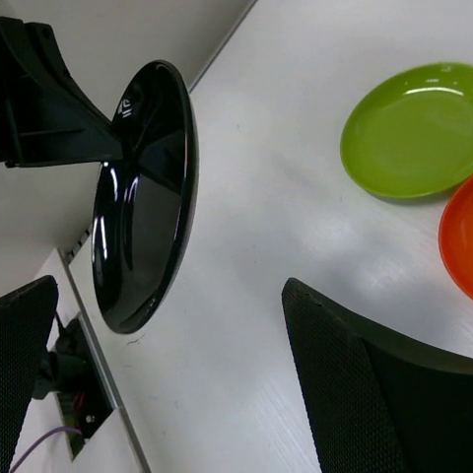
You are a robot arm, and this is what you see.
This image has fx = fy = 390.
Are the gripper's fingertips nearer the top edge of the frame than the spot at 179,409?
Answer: Yes.
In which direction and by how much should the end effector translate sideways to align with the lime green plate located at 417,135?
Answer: Best guess: 24.4 centimetres right.
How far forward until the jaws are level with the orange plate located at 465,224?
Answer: Still 14.7 centimetres.
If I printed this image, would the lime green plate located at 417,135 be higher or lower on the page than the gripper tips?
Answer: The lime green plate located at 417,135 is higher in the image.
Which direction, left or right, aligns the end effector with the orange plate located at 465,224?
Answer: Pretty sure it's right.
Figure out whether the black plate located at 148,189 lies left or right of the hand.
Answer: Left!
